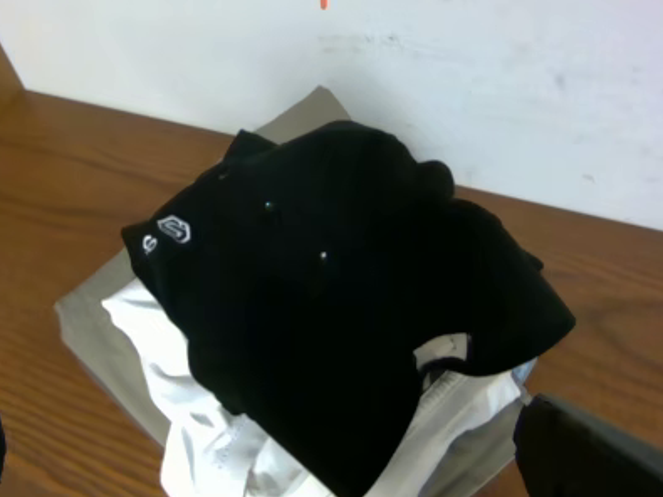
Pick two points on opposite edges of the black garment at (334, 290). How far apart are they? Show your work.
Physical size ≈ 17.7 cm
Edges: (213, 390), (452, 193)
Apparent size = √((452 - 213)² + (390 - 193)²) = 310 px
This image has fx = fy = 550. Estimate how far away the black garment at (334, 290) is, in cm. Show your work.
Distance = focal length × physical size / apparent size = 550 × 17.7 / 310 = 31.4 cm
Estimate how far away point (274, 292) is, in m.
0.310
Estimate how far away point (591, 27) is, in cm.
35.2
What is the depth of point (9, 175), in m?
0.555
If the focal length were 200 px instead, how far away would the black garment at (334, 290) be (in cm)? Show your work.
Distance = focal length × physical size / apparent size = 200 × 17.7 / 310 = 11.4 cm
